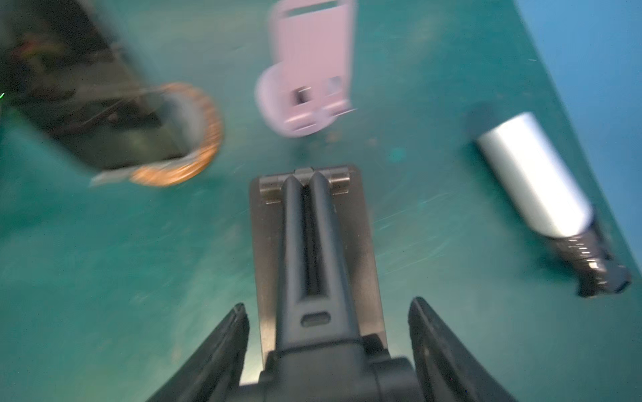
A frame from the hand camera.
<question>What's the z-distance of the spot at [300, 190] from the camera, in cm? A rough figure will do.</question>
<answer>12 cm.</answer>
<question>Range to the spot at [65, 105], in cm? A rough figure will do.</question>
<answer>12 cm.</answer>
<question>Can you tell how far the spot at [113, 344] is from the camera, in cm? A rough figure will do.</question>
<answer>18 cm.</answer>
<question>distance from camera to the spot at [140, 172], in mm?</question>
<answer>198 mm.</answer>
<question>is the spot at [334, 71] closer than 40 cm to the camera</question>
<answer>Yes.</answer>
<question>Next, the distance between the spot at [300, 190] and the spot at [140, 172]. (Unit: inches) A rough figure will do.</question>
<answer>7 in.</answer>
